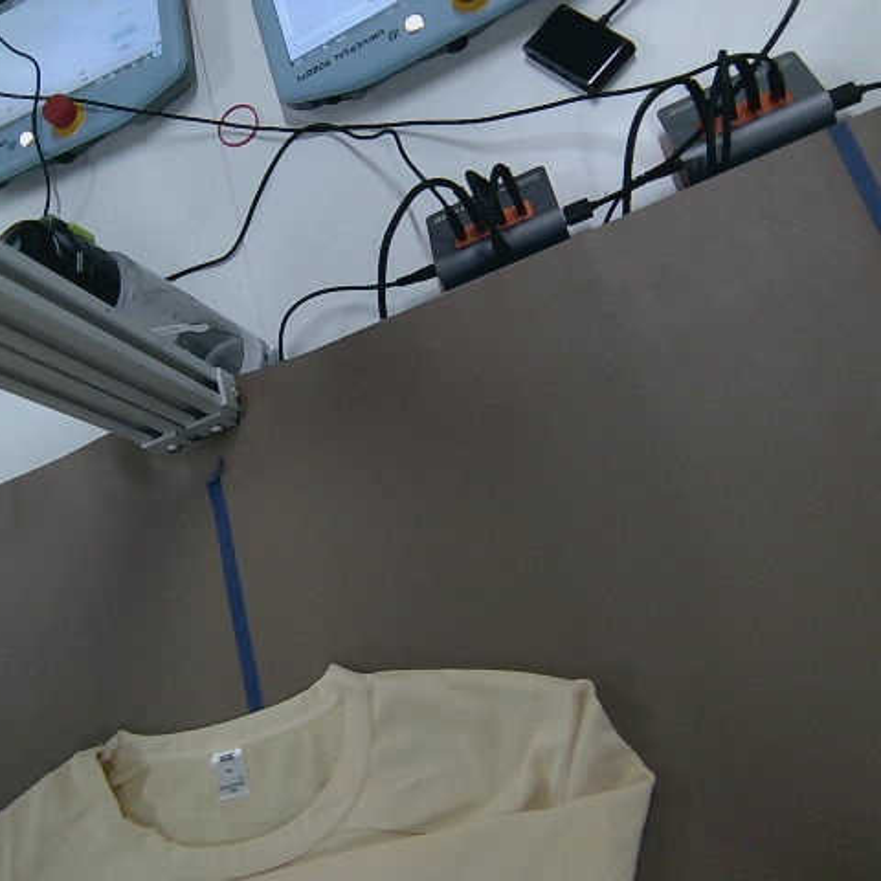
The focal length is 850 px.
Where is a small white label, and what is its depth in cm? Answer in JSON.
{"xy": [228, 766], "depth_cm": 48.7}
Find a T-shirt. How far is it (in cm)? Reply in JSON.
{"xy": [412, 775], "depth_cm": 44.8}
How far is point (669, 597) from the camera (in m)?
0.424
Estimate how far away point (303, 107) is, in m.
0.730
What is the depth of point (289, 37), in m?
0.718
